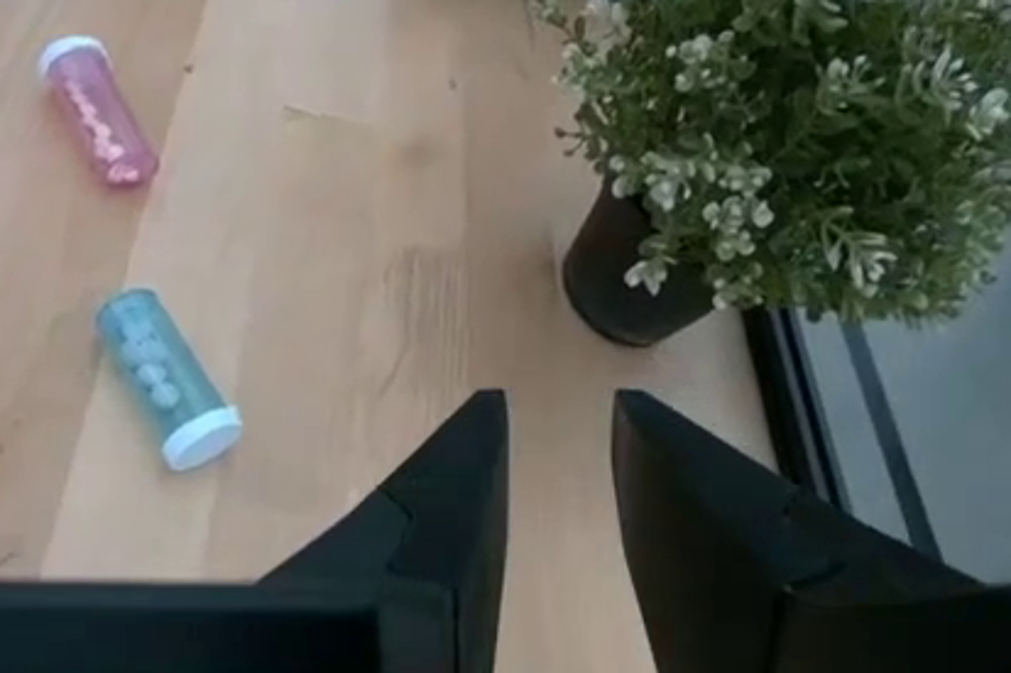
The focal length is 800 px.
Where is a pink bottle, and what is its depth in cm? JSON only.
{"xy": [72, 67], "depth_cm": 31.8}
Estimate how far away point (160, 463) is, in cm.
26.8
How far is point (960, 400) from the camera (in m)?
1.91
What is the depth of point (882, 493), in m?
1.63
